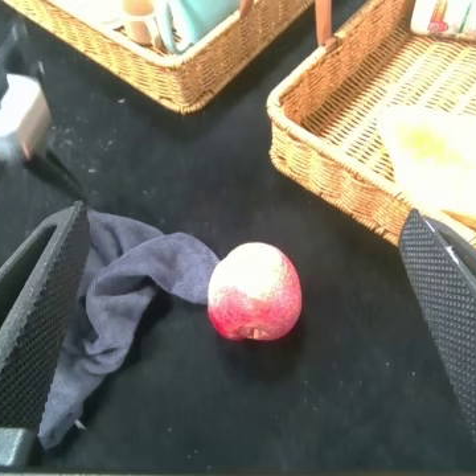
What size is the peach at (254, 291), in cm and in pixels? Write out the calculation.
Physical span ≈ 6.7 cm
Opposite edges: (254, 243), (254, 339)
Span in pixels = 339 - 243 = 96 px
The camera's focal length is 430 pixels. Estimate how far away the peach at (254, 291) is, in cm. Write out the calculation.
Distance = focal length × physical span / span in pixels = 430 × 6.7 / 96 = 30.0 cm
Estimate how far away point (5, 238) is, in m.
0.413
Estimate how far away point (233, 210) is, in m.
0.390
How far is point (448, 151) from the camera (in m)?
0.318
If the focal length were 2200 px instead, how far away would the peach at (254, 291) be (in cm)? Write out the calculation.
Distance = focal length × physical span / span in pixels = 2200 × 6.7 / 96 = 153.5 cm
